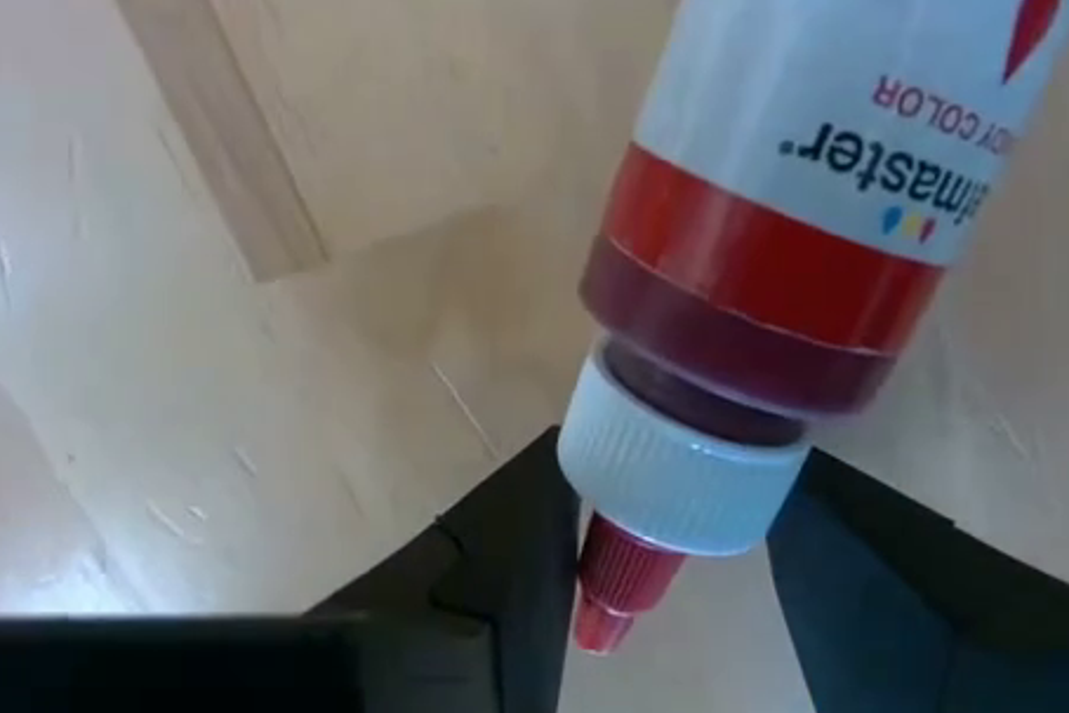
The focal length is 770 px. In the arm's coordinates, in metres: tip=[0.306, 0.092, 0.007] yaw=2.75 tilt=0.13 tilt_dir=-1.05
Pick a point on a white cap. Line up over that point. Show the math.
White cap: at (679, 450)
Spot straight below the gripper: (673, 460)
Gap right in the image ≈ 0.002 m
Gap up in the image ≈ 0.015 m
Image right, in the arm's axes = (cos(yaw), sin(yaw)) = (cos(2.75), sin(2.75)) = (-0.924, 0.382)
Image up, in the arm's axes = (-sin(yaw), cos(yaw)) = (-0.382, -0.924)
Move = gap right × image right + gap up × image up = 0.002 × (-0.924, 0.382) + 0.015 × (-0.382, -0.924) = (-0.008, -0.013) m
New position = tip + move = (0.306, 0.092) + (-0.008, -0.013) = (0.298, 0.079) m
Distance to move = √((-0.008)² + (-0.013)²) = 0.015 m
Lined up already (within 0.02 m)? 0.015 < 0.02, so yes
